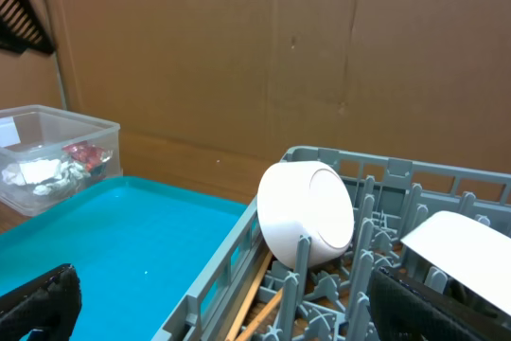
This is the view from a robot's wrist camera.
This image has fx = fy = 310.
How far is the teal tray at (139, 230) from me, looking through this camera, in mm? 435 mm
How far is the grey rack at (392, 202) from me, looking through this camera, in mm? 439 mm
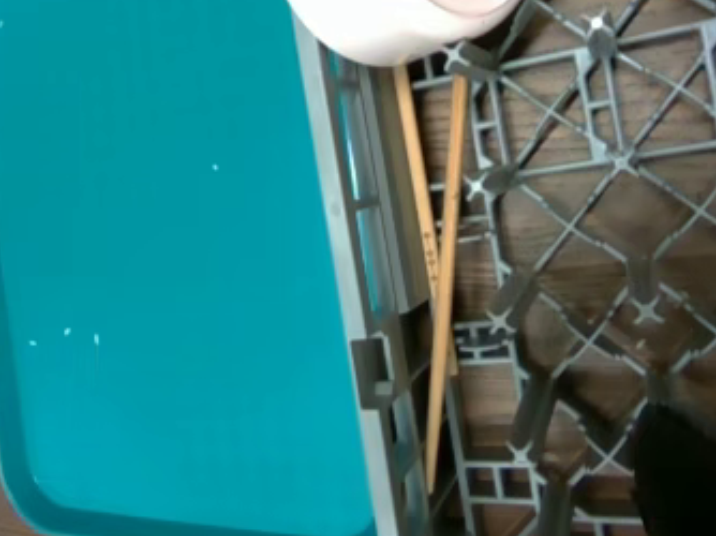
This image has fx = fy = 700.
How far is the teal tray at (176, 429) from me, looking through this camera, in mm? 444 mm
